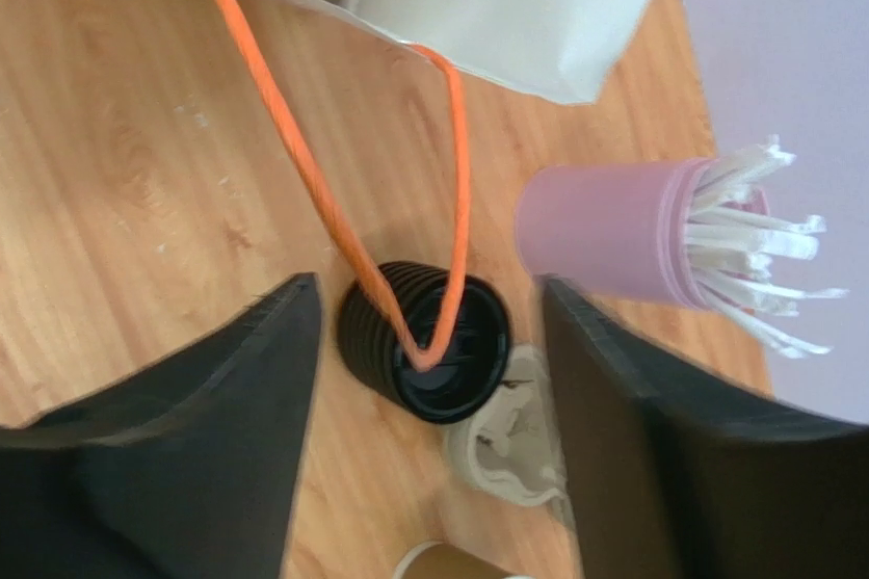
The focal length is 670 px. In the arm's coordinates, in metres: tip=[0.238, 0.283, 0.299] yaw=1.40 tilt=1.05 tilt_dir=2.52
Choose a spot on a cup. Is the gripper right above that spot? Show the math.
Cup: pixel (429, 559)
Going straight down, the gripper lands at: (135, 248)
Offset right in the image ~ 0.191 m
Offset up in the image ~ -0.227 m
Image right, in the arm's axes = (cos(yaw), sin(yaw)) = (cos(1.40), sin(1.40)) = (0.170, 0.985)
Image up, in the arm's axes = (-sin(yaw), cos(yaw)) = (-0.985, 0.170)
Move = offset right * image right + offset up * image up = 0.191 * (0.170, 0.985) + (-0.227) * (-0.985, 0.170) = (0.256, 0.150) m
Goal = tip + move = (0.238, 0.283) + (0.256, 0.150) = (0.494, 0.433) m
Length of the move = sqrt(0.256**2 + 0.150**2) = 0.297 m
Lined up (within 0.02 m)? 0.297 >= 0.02, so no
